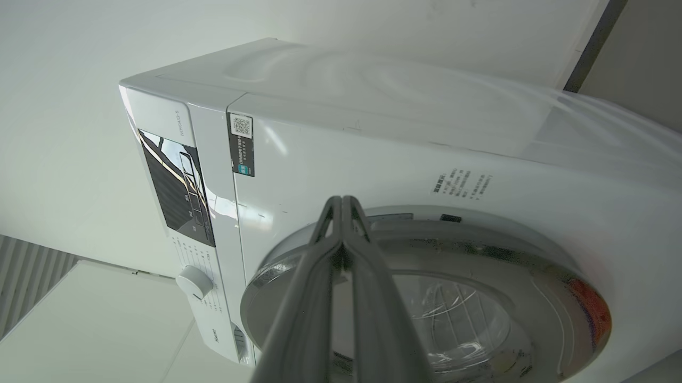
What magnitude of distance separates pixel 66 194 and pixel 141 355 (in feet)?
2.844

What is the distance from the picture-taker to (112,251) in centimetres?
145.0

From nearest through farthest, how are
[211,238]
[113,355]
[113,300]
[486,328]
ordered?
1. [211,238]
2. [486,328]
3. [113,355]
4. [113,300]

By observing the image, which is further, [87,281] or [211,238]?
[87,281]

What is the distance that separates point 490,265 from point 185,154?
33.9cm

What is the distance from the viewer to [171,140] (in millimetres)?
283

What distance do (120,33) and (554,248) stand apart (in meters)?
1.235

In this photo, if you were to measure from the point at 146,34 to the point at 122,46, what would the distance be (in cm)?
11.0

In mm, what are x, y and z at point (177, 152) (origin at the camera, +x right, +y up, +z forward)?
(-180, 40, 292)

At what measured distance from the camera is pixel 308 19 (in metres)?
0.726

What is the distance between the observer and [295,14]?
725 mm

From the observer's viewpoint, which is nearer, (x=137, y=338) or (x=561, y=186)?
(x=561, y=186)

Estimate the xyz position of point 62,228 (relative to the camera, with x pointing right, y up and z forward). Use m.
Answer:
(-1.554, -0.224, 1.420)

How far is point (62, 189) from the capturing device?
4.069 ft

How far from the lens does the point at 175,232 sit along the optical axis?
0.380 metres

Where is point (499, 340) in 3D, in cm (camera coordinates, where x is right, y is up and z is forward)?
(25.2, -23.7, 40.0)

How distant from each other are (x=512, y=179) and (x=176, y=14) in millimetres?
990

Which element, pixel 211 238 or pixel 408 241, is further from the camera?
pixel 211 238

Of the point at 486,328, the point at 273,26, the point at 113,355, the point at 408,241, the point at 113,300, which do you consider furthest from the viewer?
the point at 113,300

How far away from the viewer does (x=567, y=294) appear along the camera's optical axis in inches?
10.37

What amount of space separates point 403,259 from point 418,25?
2.230ft

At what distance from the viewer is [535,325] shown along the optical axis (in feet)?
1.040

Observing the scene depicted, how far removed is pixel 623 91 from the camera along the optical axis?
58.1 centimetres
